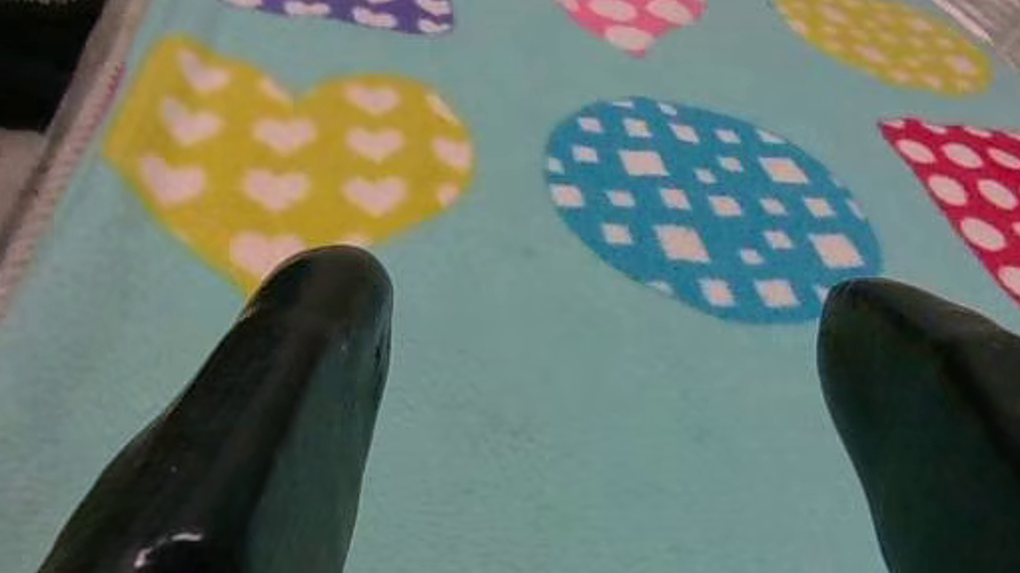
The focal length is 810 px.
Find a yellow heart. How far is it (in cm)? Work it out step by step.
Pixel: (258, 174)
Edge pixels: (107, 143), (449, 205)
Size in the image = sqrt((449 - 107)^2 + (205 - 143)^2) = 348 px
Real size ≈ 10.6 cm
Depth = focal length * real size / size in the image = 810 * 10.6 / 348 = 24.7 cm
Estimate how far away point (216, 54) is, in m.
0.302
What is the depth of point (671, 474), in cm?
21.0
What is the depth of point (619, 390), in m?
0.227
